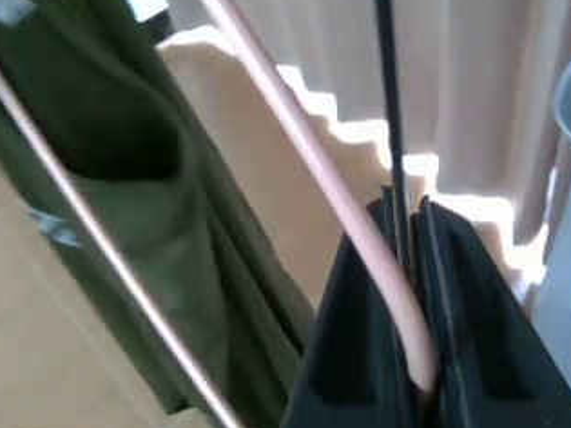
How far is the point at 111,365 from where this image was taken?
128.7cm

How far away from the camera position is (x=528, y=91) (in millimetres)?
879

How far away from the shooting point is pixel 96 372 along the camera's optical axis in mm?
1281

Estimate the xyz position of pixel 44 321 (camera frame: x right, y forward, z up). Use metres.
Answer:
(-0.536, 1.393, -0.244)

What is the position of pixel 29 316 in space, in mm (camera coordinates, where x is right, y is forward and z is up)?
(-575, 1413, -235)

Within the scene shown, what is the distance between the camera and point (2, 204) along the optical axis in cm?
165.0

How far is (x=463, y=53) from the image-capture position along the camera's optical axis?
88.7cm

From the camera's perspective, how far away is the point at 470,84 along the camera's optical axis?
0.931 meters

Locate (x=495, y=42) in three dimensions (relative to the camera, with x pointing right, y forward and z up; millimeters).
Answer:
(311, 852, 254)

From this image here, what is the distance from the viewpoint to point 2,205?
1644 mm

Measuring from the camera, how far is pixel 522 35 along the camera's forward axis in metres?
0.819

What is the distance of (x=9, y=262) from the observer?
4.991ft
